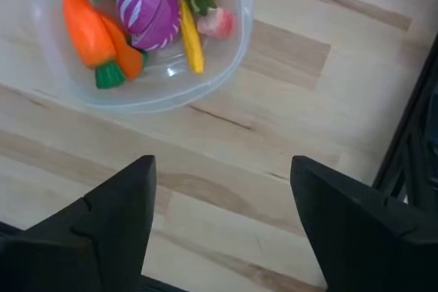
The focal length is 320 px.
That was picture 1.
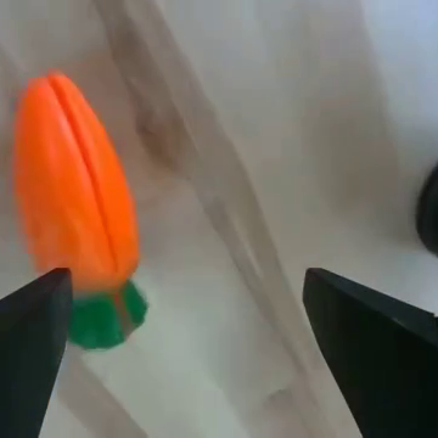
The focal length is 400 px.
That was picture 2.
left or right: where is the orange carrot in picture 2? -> left
